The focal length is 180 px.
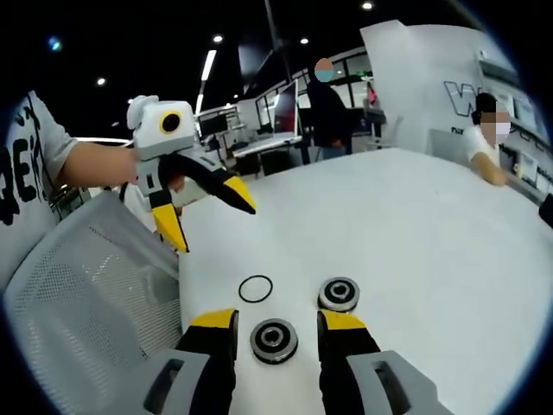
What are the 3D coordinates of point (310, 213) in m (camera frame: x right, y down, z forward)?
(0.062, -0.011, 0.350)

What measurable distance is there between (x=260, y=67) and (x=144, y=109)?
1.831ft

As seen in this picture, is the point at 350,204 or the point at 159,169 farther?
the point at 350,204

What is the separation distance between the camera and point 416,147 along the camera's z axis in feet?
5.065

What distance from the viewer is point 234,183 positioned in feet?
0.621

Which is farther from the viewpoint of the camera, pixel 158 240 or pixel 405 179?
pixel 405 179

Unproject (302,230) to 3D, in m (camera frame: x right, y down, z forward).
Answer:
(0.041, 0.018, 0.304)

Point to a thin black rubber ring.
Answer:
(255,290)

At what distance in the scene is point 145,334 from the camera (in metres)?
0.132

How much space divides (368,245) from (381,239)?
29 millimetres

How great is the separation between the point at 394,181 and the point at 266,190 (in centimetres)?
36.7

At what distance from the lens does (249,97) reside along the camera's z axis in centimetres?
409.3

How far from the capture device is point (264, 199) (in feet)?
1.479

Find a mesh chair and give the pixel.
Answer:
(96, 286)

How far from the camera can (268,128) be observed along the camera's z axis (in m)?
4.347

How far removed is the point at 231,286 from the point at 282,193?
301 mm

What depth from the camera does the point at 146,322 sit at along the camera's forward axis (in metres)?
0.147

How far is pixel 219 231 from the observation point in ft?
1.141

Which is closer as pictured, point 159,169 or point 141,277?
point 159,169
